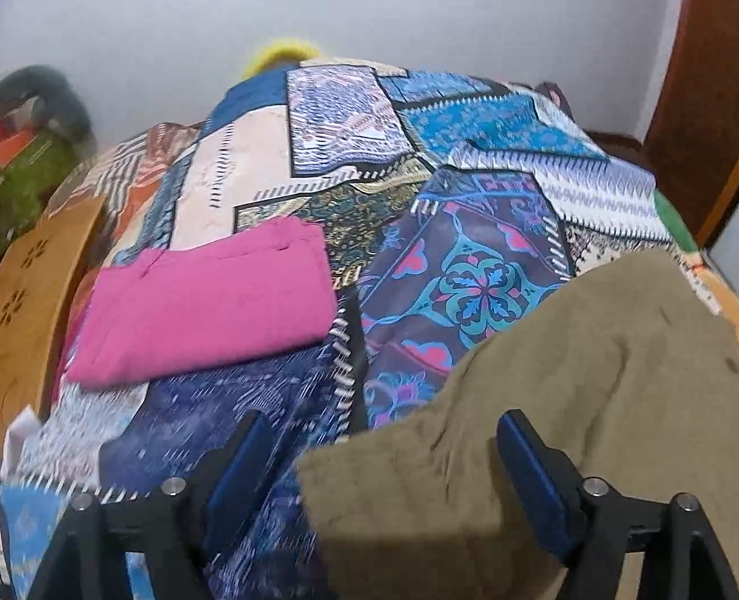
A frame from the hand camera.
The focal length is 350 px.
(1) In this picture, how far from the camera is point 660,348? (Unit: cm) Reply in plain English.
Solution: The depth is 16.7 cm.
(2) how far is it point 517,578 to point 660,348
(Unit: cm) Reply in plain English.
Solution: The distance is about 17.2 cm.
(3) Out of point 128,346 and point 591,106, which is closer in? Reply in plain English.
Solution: I'd say point 128,346.
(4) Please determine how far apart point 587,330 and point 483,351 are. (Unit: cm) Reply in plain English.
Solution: About 7.6 cm apart.
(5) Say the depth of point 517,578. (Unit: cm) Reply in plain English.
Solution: It's 8.8 cm away.
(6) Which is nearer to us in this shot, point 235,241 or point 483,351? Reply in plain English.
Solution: Closer: point 483,351
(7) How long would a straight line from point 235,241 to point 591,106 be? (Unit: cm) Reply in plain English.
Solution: It's about 210.8 cm.
